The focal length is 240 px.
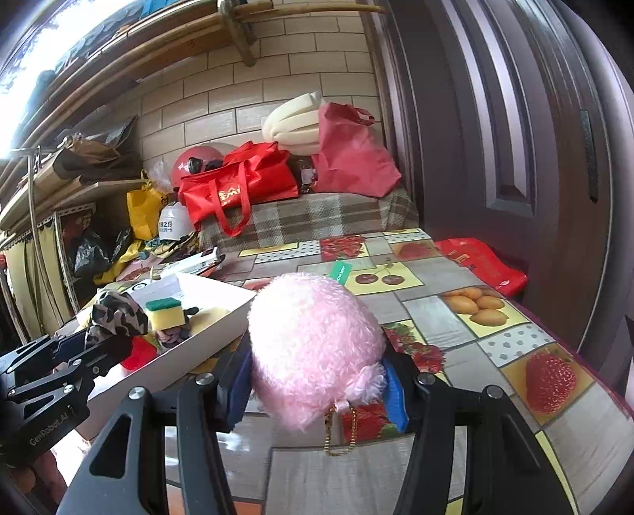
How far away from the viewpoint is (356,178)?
69.6 centimetres

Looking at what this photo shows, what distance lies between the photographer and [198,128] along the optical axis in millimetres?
938

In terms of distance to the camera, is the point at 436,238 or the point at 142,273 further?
the point at 436,238

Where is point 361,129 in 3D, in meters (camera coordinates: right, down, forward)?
(0.154, -0.454, 0.700)

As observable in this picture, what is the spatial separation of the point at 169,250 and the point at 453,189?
1.060 metres

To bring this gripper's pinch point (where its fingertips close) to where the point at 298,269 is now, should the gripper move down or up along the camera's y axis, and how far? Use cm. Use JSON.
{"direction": "up", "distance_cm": 3.4}

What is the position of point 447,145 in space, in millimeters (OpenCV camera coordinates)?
(446, -412, 660)

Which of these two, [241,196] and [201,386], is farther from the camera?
[241,196]

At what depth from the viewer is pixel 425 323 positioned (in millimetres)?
273

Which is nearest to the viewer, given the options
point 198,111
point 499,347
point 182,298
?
point 499,347

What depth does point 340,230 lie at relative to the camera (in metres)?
0.755

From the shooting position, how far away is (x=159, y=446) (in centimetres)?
5.2

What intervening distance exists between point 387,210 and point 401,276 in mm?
357

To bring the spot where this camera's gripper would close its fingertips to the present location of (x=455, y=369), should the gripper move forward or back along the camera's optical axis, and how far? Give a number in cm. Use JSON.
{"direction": "forward", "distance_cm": 6.4}

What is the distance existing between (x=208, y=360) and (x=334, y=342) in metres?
0.229

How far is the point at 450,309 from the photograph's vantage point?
11.26 inches

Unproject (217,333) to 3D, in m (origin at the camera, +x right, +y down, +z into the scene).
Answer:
(-0.115, 0.077, 0.265)

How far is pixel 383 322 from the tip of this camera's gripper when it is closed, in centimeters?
18.9

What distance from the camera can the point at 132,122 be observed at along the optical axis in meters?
0.845

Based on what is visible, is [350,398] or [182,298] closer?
[350,398]

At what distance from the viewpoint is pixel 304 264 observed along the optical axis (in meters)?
0.528

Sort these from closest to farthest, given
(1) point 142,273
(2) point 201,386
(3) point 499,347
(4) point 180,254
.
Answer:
1. (2) point 201,386
2. (3) point 499,347
3. (1) point 142,273
4. (4) point 180,254

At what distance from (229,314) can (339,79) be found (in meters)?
1.145

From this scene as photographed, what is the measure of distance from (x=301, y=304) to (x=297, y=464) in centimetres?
13.2

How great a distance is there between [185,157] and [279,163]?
0.411m

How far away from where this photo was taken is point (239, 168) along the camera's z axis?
70.5 cm

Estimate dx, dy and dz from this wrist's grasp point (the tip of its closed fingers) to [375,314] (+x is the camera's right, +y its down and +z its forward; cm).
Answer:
(8.0, 2.5, 18.4)
